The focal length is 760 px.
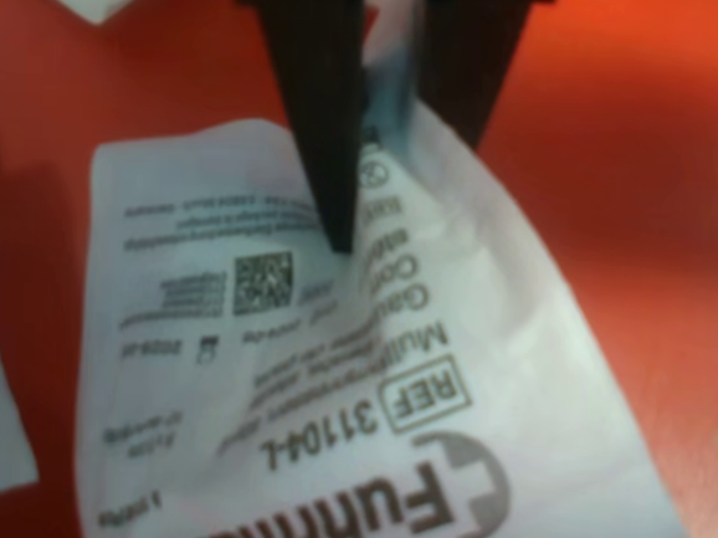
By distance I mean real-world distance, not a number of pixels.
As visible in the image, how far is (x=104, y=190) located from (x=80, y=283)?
1.7 centimetres

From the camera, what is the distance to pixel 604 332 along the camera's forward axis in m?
0.116

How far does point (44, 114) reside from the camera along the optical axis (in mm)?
137

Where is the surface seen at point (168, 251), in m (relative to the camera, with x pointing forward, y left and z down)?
(0.125, 0.031, -0.003)

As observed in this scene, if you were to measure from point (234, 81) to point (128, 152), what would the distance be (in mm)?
23

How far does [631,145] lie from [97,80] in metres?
0.096

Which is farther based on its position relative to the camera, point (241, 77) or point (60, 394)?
point (241, 77)

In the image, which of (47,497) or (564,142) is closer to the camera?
(47,497)

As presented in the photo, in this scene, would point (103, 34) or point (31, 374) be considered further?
point (103, 34)

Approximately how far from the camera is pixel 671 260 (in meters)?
0.121

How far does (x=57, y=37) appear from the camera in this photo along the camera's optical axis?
0.470 feet

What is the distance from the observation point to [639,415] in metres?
0.111

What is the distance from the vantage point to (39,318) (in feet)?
0.398

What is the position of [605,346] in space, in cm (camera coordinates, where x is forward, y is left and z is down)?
(11.5, -3.7, 1.2)

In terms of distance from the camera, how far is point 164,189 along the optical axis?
12.9 cm

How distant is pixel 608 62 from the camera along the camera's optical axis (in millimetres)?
137

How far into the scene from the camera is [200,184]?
0.425 ft

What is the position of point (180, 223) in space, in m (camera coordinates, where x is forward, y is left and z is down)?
(0.127, 0.030, -0.008)

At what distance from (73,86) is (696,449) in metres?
0.120

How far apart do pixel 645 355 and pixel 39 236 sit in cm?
9.9
